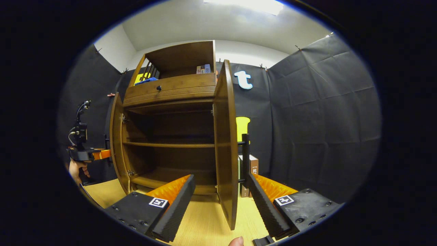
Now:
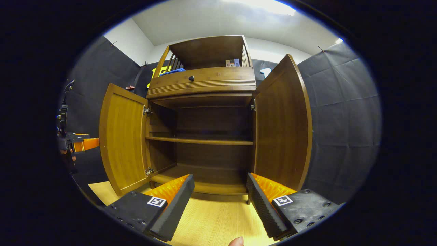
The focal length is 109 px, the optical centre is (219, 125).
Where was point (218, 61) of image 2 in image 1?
[191, 67]
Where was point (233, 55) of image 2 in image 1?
[205, 61]
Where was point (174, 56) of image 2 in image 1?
[151, 64]
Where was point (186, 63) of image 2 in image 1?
[162, 69]
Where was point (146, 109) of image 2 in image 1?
[123, 117]
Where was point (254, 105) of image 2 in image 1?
[212, 110]
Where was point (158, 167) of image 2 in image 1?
[138, 170]
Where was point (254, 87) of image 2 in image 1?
[213, 93]
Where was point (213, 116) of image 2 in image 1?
[184, 121]
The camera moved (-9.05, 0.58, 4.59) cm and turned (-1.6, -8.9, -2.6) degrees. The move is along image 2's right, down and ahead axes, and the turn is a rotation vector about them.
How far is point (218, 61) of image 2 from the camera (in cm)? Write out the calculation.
In image 1: (191, 67)
Lens distortion: too large to triangulate
Depth ~ 86.8 cm
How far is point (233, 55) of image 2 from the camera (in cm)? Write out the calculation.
In image 1: (205, 61)
Lens distortion: too large to triangulate
Depth ~ 77.3 cm
